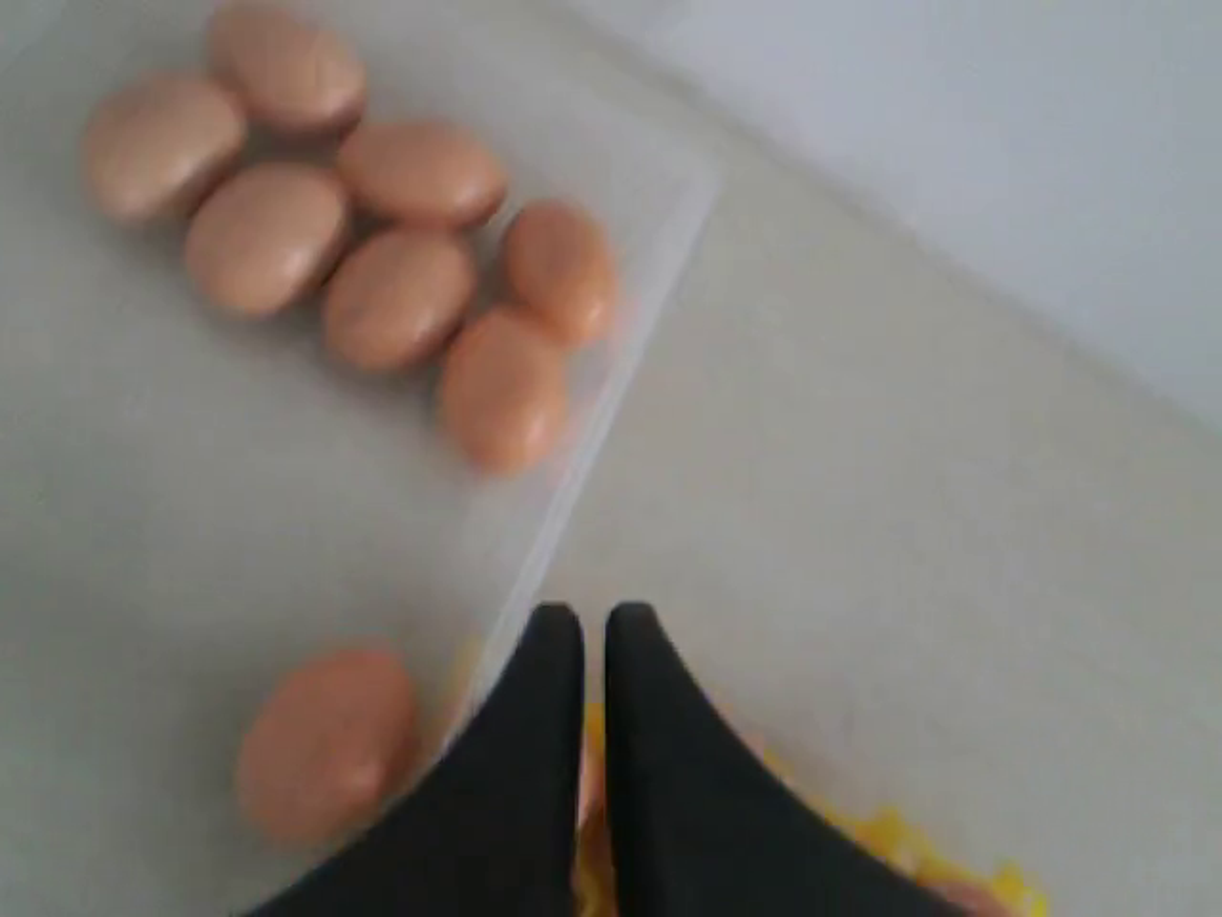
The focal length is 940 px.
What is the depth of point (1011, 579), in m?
0.396
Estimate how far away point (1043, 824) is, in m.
0.367
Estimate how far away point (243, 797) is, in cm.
25.8
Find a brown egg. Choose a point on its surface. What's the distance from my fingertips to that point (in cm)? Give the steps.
Where the fingertips would meet: at (604, 670), depth: about 12.0 cm
Brown egg: at (270, 234), depth: about 29.3 cm
Ahead = object depth - fingertip depth = 29.3 - 12.0 = 17.3 cm
Right of the fingertips: about -10.4 cm
Down from the fingertips: about -9.0 cm
Straight-line distance = sqrt(ahead^2 + right^2 + down^2) = sqrt(17.3^2 + (-10.4)^2 + (-9.0)^2) = 22.1 cm
